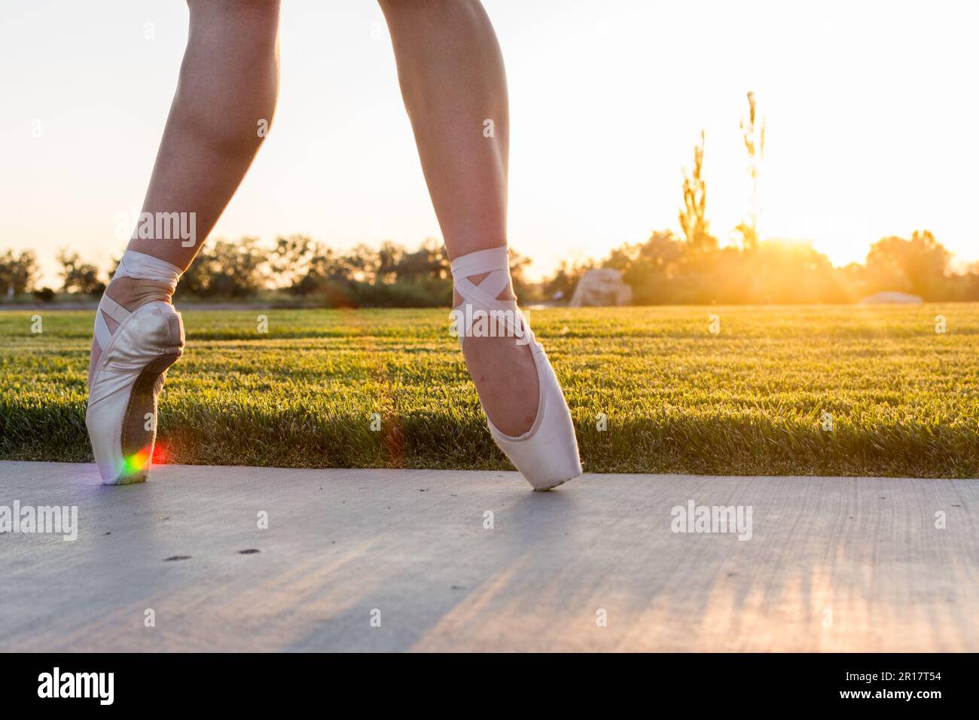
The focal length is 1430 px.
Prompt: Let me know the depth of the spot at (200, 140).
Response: approximately 4.9 feet

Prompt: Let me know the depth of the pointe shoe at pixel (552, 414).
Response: approximately 4.8 feet

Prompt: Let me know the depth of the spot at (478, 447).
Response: approximately 5.8 feet

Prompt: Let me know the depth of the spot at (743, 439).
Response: approximately 5.7 feet

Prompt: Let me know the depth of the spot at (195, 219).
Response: approximately 5.0 feet

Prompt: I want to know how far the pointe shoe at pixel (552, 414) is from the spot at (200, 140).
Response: approximately 1.5 feet

